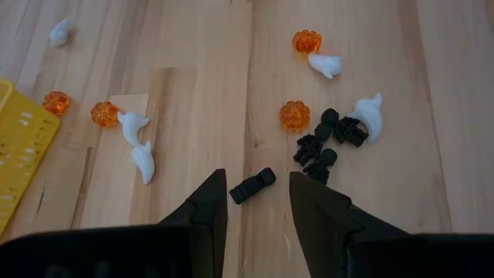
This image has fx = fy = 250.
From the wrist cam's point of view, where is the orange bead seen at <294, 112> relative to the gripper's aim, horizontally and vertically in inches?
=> right 1.0 inches and up 0.4 inches
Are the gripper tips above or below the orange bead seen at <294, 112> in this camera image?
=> below
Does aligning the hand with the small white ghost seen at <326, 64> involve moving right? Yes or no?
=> yes
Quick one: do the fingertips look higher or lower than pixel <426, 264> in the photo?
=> higher
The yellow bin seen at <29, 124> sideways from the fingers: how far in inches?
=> left 7.7 inches
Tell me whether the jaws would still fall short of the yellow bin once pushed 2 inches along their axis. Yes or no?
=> yes
